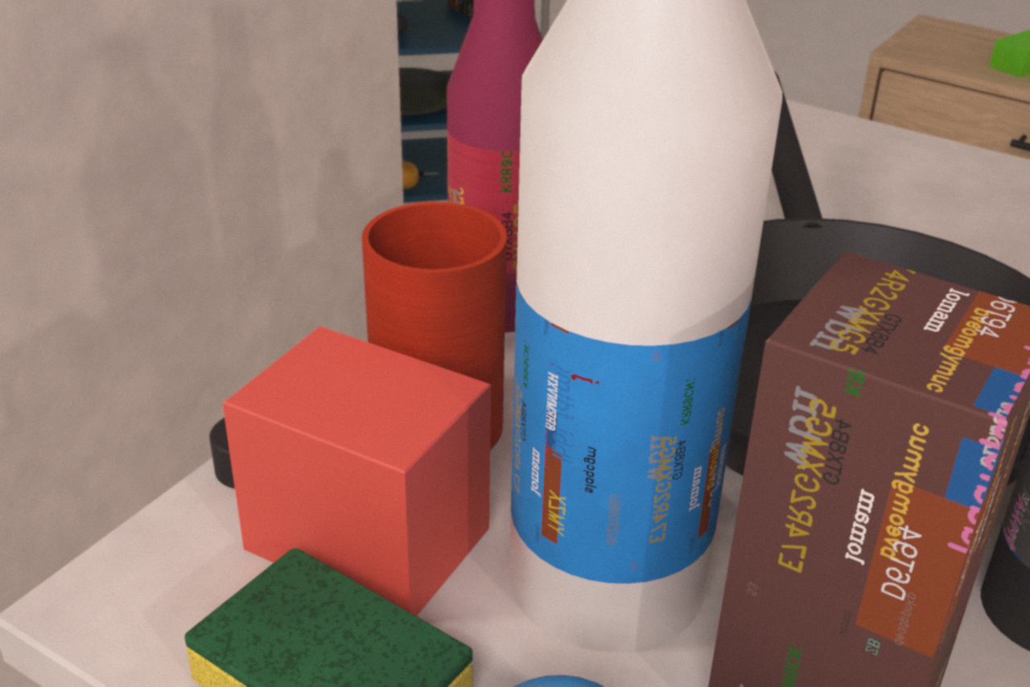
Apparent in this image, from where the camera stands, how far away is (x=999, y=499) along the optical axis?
42.7cm

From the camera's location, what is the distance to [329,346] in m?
0.537

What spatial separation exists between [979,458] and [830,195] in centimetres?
52.8

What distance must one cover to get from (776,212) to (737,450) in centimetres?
30.1

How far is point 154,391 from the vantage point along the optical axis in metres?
1.076

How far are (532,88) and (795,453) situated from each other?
14.6 cm

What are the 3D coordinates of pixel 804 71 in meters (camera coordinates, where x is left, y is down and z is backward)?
(-0.783, -0.735, -3.272)

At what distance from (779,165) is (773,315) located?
0.116 metres

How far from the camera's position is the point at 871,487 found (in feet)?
1.244

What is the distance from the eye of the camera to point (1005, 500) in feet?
1.931

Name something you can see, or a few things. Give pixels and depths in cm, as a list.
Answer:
- mug [440, 300]: 54.6 cm

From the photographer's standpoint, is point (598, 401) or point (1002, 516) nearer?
point (598, 401)

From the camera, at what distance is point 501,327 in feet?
1.909

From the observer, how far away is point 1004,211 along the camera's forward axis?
2.753 feet

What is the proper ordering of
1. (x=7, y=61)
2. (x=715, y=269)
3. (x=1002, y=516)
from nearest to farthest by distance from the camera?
(x=715, y=269) → (x=1002, y=516) → (x=7, y=61)

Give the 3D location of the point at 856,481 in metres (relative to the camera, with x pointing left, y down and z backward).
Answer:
(-0.108, 0.044, -0.381)

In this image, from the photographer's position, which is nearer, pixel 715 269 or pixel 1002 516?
pixel 715 269

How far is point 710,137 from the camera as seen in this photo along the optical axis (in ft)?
1.235
